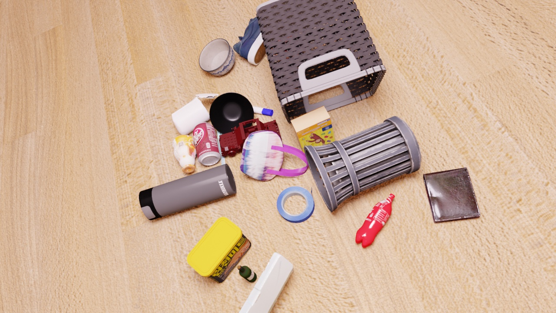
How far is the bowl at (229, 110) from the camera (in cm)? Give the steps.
Endpoints: (211, 121), (248, 100)
Actual size ≈ 12.3 cm
Apparent size = √((248 − 211)² + (121 − 100)²) = 43 px
Focal length ≈ 400 px
Distance = focal length × actual size / apparent size = 400 × 12.3 / 43 = 114.4 cm
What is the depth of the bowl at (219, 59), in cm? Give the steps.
Endpoints: (217, 38), (217, 76)
Actual size ≈ 11.8 cm
Apparent size = 76 − 38 = 38 px
Distance = focal length × actual size / apparent size = 400 × 11.8 / 38 = 124.2 cm
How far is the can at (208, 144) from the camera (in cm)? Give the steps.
Endpoints: (201, 122), (210, 165)
Actual size ≈ 12.2 cm
Apparent size = √((210 − 201)² + (165 − 122)²) = 44 px
Distance = focal length × actual size / apparent size = 400 × 12.2 / 44 = 110.9 cm
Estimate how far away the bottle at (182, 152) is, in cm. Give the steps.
Endpoints: (180, 135), (190, 173)
Actual size ≈ 11.1 cm
Apparent size = √((190 − 180)² + (173 − 135)²) = 39 px
Distance = focal length × actual size / apparent size = 400 × 11.1 / 39 = 113.8 cm
